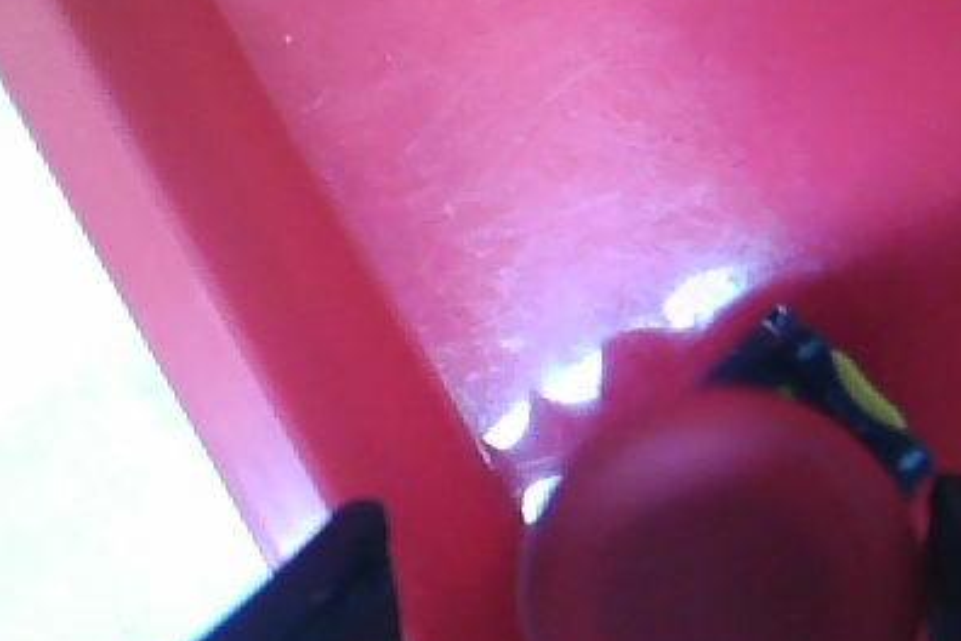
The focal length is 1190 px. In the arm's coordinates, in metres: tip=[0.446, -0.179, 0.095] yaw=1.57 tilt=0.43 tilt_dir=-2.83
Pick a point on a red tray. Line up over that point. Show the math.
Red tray: pixel (447, 47)
Going straight down, the gripper lands at: (679, 584)
Error right in the picture ≈ -0.045 m
Error up in the picture ≈ 0.069 m
Picture right, in the arm's axes = (cos(yaw), sin(yaw)) = (cos(1.57), sin(1.57)) = (0.001, 1.000)
Picture up, in the arm's axes = (-sin(yaw), cos(yaw)) = (-1.000, 0.001)
Move = error right × picture right + error up × picture up = -0.045 × (0.001, 1.000) + 0.069 × (-1.000, 0.001) = (-0.069, -0.045) m
New position = tip + move = (0.446, -0.179) + (-0.069, -0.045) = (0.377, -0.224) m
Distance to move = √((-0.069)² + (-0.045)²) = 0.082 m
Already lined up (within 0.02 m)? 0.082 ≥ 0.02, so no
